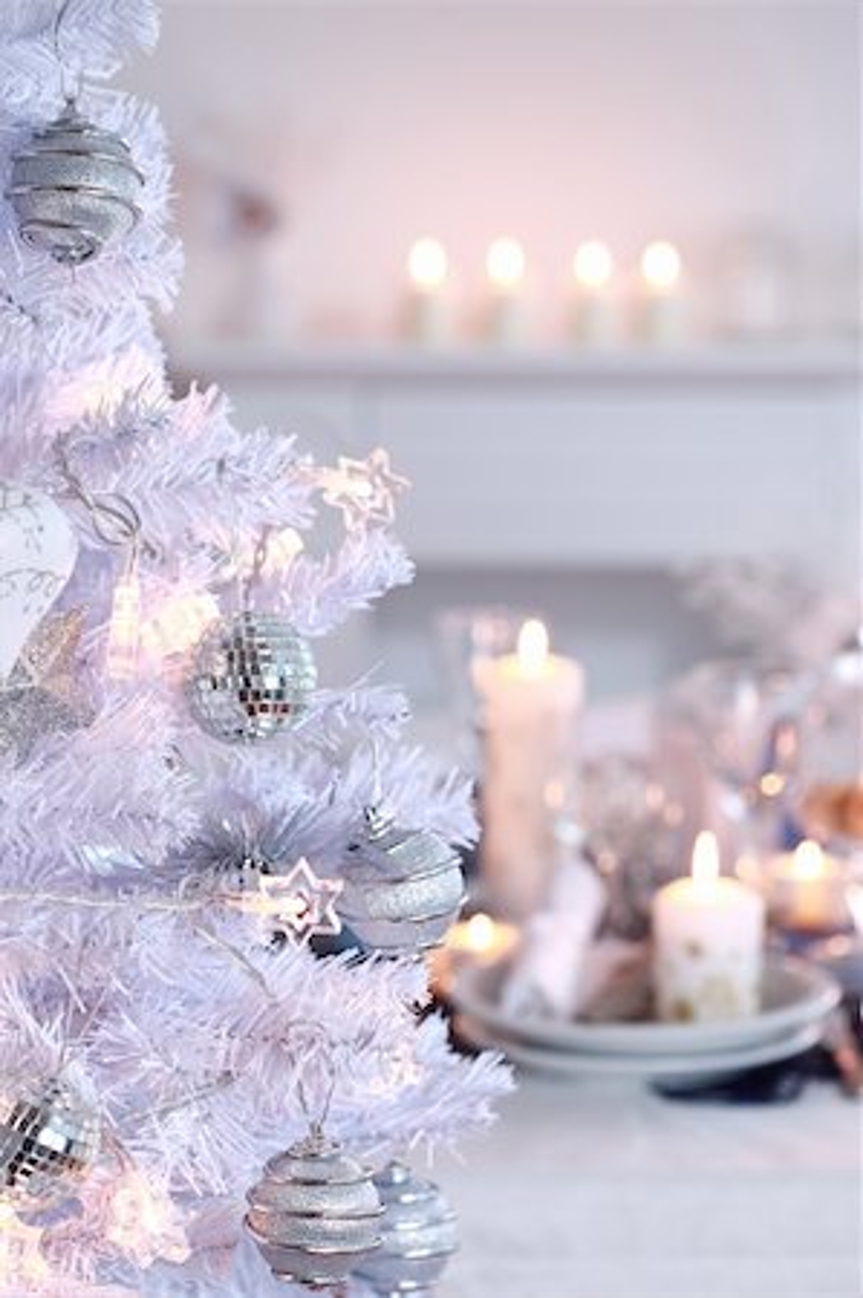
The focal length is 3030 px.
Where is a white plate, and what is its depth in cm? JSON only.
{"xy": [659, 1039], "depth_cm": 179.7}
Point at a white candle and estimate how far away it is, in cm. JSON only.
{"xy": [523, 765], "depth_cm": 221.7}
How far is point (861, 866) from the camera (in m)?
2.255
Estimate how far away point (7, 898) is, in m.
1.378
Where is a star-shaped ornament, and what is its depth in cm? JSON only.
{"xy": [292, 901], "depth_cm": 140.0}
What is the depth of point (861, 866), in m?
2.255
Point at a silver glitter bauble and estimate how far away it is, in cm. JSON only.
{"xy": [313, 1212], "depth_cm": 137.1}
